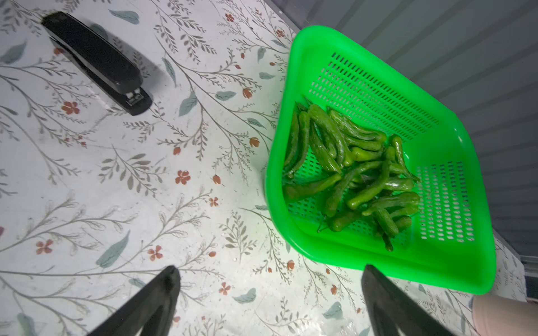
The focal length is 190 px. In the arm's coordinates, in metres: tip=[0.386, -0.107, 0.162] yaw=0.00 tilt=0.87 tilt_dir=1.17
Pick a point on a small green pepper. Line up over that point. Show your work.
Small green pepper: pixel (376, 187)
Where the gripper would land: (216, 251)
Error right in the picture ≈ 0.236 m
Error up in the picture ≈ 0.082 m
Picture right, in the arm's axes = (cos(yaw), sin(yaw)) = (cos(0.00), sin(0.00)) = (1.000, 0.000)
Picture up, in the arm's axes = (-sin(yaw), cos(yaw)) = (0.000, 1.000)
Move = error right × picture right + error up × picture up = 0.236 × (1.000, 0.000) + 0.082 × (0.000, 1.000) = (0.236, 0.082) m
New position = tip + move = (0.386, -0.107) + (0.236, 0.082) = (0.622, -0.025) m
Distance to move = √(0.236² + 0.082²) = 0.250 m
Lined up already (within 0.02 m)? 0.250 ≥ 0.02, so no
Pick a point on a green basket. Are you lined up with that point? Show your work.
Green basket: pixel (443, 253)
Where the gripper would land: (216, 251)
Error right in the picture ≈ 0.358 m
Error up in the picture ≈ -0.014 m
Picture right, in the arm's axes = (cos(yaw), sin(yaw)) = (cos(0.00), sin(0.00)) = (1.000, 0.000)
Picture up, in the arm's axes = (-sin(yaw), cos(yaw)) = (0.000, 1.000)
Move = error right × picture right + error up × picture up = 0.358 × (1.000, 0.000) + (-0.014) × (0.000, 1.000) = (0.358, -0.014) m
New position = tip + move = (0.386, -0.107) + (0.358, -0.014) = (0.744, -0.121) m
Distance to move = √(0.358² + (-0.014)²) = 0.358 m
Lined up (within 0.02 m)? 0.358 ≥ 0.02, so no
